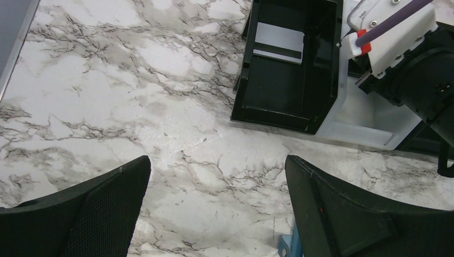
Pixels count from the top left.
The arm's lateral step to align the jaws with the pale striped card near [278, 43] is 87 mm to the right.
The fingertips would draw level with the pale striped card near [278, 43] after a forward move of 255 mm.
